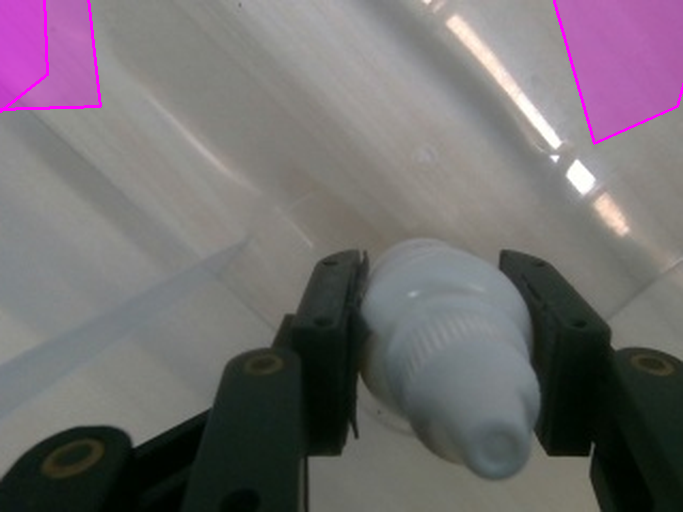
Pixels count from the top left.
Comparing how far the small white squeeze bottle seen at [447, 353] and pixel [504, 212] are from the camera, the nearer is the small white squeeze bottle seen at [447, 353].
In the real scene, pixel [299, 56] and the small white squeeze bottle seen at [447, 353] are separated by 10 centimetres, point to point.
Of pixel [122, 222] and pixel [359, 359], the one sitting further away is pixel [122, 222].
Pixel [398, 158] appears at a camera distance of 13 centimetres.
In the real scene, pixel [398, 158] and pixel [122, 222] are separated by 8 centimetres, point to point.
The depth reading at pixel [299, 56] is 13 centimetres.
